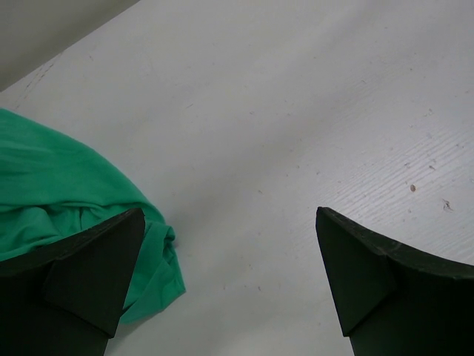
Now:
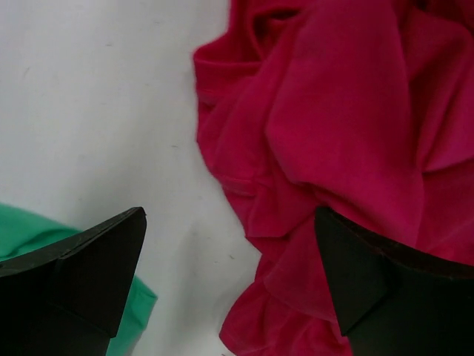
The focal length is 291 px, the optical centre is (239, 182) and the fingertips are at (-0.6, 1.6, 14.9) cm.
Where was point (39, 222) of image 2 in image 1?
[138, 195]
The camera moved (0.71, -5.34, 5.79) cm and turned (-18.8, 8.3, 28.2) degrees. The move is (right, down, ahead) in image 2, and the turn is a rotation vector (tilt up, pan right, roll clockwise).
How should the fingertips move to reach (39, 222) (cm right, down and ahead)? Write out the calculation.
Match in image 1: (138, 195)
Lens distortion: small
Corrected for the turn = (138, 195) rotated by (18.8, -8.3, -28.2) degrees = (84, 161)
Shift in y = 161 - 222 = -61 px
Pixels from centre = 161 - 182 = -21 px
Depth = (focal length * move down - pixels from centre * move ahead) / shift = (291 * (-5.34) - (-21) * 5.79) / (-61) = (-1553.94 - (-121.59)) / (-61) = -1432.35 / (-61) = 23.5 cm
Right of the camera ≈ -16.4 cm
Down from the camera ≈ 3.3 cm
From the fingertips = (right, down, depth) - fingertips = (-16.4, 3.3, 23.5) - (-0.6, 1.6, 14.9) = (-15.8, 1.7, 8.6) cm
Between the fingers? no
